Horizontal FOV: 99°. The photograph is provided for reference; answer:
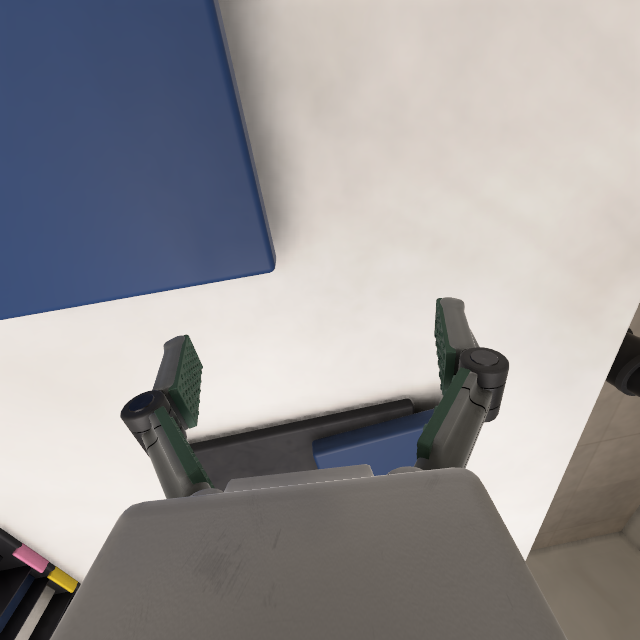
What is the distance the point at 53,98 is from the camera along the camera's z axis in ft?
0.549

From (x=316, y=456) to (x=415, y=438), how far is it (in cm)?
14.3

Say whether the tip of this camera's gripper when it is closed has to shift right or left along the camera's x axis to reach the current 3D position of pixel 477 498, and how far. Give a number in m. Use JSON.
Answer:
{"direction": "right", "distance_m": 0.033}

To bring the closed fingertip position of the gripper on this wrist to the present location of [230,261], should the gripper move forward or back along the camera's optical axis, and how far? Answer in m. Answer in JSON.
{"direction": "forward", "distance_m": 0.067}

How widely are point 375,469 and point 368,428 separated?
0.064m

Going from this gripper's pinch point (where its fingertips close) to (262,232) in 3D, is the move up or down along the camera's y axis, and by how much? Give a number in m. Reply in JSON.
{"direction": "up", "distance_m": 0.078}

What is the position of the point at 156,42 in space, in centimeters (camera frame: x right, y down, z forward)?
(-9.7, -16.4, 16.1)

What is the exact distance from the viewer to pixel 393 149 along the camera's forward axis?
10.35 inches

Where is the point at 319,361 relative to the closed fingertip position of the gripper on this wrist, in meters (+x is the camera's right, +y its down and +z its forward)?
(0.003, 0.048, 0.213)

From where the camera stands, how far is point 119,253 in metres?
0.213

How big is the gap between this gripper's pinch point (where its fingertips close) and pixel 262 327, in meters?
0.191

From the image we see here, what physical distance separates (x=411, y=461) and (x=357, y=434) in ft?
0.310

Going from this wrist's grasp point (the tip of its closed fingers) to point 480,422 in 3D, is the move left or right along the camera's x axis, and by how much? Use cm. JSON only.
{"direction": "right", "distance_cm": 5.6}

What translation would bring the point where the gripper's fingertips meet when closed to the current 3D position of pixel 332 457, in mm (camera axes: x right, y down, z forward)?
(22, 187, 227)

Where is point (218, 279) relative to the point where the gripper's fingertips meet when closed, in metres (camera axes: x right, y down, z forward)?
(-0.082, -0.043, 0.073)

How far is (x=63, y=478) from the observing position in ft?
1.386

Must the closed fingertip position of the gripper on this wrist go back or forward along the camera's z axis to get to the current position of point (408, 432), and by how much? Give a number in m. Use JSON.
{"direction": "forward", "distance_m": 0.223}

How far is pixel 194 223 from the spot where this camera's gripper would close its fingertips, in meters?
0.133

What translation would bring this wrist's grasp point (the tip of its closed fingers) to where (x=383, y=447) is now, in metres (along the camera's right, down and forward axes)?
(0.095, 0.174, 0.229)

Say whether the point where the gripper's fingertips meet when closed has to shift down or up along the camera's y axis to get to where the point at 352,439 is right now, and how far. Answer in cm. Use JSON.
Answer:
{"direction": "down", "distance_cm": 16.3}
